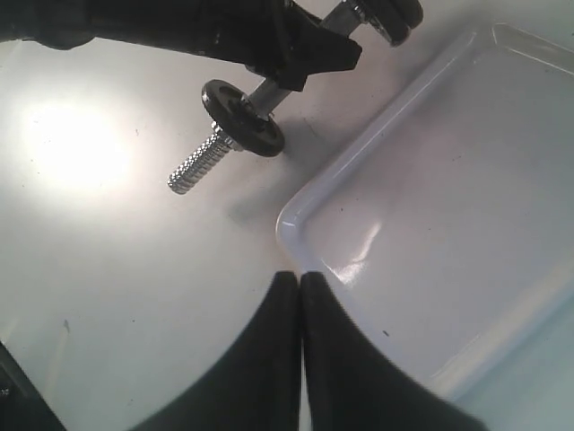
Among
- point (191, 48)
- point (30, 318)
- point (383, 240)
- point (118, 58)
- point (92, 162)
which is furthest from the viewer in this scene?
point (118, 58)

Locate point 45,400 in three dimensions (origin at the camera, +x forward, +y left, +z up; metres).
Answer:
(0.423, 0.228, -0.193)

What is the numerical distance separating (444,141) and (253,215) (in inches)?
6.89

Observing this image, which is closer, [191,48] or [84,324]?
[191,48]

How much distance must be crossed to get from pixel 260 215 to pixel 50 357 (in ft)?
0.85

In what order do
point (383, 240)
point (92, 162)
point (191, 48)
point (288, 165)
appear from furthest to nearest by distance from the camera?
1. point (92, 162)
2. point (288, 165)
3. point (383, 240)
4. point (191, 48)

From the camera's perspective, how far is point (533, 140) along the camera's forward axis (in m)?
0.32

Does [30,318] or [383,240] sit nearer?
[383,240]

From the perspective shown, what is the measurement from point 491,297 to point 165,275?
282 millimetres

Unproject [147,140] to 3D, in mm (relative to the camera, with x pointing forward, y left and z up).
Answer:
(532, 166, 68)

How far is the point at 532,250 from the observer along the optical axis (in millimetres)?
288

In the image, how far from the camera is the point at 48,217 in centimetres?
55.5

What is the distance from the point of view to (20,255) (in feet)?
1.80

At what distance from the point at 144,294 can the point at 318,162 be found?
0.683 feet

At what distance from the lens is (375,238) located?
34.0cm

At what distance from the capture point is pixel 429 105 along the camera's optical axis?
14.65 inches

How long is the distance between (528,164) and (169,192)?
0.34m

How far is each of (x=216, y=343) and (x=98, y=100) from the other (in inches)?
16.66

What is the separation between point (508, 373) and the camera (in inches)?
10.43

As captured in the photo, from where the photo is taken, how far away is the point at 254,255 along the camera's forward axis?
385 mm

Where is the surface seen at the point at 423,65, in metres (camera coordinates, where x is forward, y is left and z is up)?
(0.392, -0.121, 0.116)

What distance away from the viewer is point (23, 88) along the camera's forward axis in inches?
30.04

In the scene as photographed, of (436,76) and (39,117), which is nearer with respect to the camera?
(436,76)
